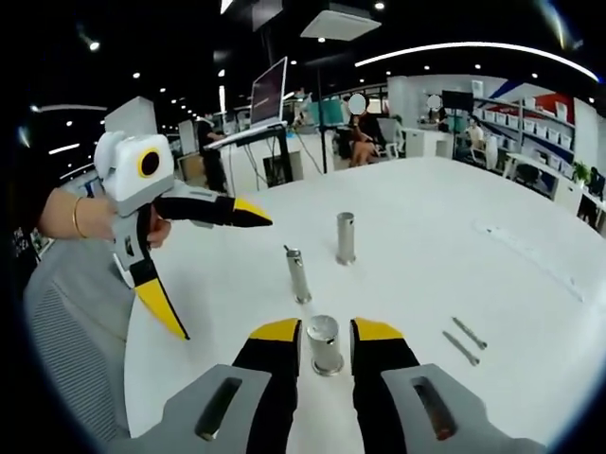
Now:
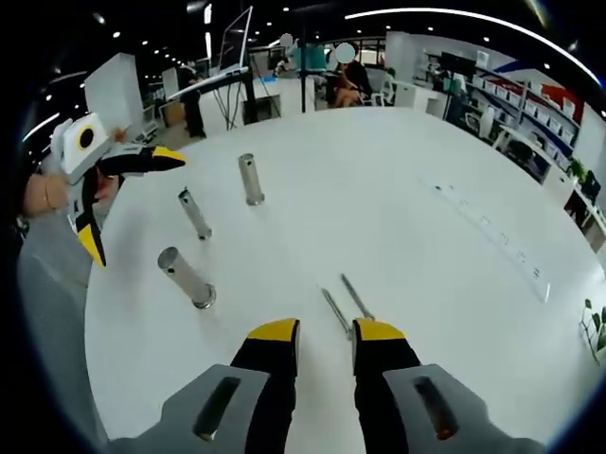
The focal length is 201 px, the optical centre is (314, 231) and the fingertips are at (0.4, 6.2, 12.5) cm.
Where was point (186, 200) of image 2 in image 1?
[296, 260]
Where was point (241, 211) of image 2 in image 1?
[335, 270]
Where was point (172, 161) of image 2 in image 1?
[257, 218]
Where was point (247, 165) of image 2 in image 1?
[348, 224]
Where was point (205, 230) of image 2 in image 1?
[306, 293]
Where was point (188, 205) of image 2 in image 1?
[297, 266]
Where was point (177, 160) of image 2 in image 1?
[263, 218]
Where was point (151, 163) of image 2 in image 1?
[228, 215]
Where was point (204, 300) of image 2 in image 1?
[332, 368]
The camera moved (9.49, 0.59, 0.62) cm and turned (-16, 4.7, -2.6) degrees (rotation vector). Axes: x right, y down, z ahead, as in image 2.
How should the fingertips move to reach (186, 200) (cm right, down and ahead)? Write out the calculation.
In image 1: (296, 260)
Lens distortion: too large to triangulate
Depth ≈ 16.5 cm
Right of the camera ≈ -12.5 cm
Down from the camera ≈ -3.0 cm
From the fingertips = (right, down, depth) − fingertips = (-12.5, -3.0, 16.5) − (0.4, 6.2, 12.5) = (-12.9, -9.2, 4.0) cm
Would closing now pinch that exact spot? no
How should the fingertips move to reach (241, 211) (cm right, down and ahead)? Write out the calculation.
In image 1: (335, 270)
Lens distortion: small
Corrected for the turn = (335, 270) rotated by (16, -4.7, 2.6) degrees = (318, 214)
Disparity in x = 318 − 241 = 77 px
Pixels from centre = 318 − 314 = 4 px
Depth = (focal length × move right − pixels from centre × move ahead) / disparity = (201 × 9.49 − 4 × 0.62) / 77 = (1907.49 − 2.48) / 77 = 1905.01 / 77 = 24.7 cm
Right of the camera ≈ -9.4 cm
Down from the camera ≈ -2.6 cm
From the fingertips = (right, down, depth) − fingertips = (-9.4, -2.6, 24.7) − (0.4, 6.2, 12.5) = (-9.8, -8.8, 12.2) cm
Would closing now pinch that exact spot? no
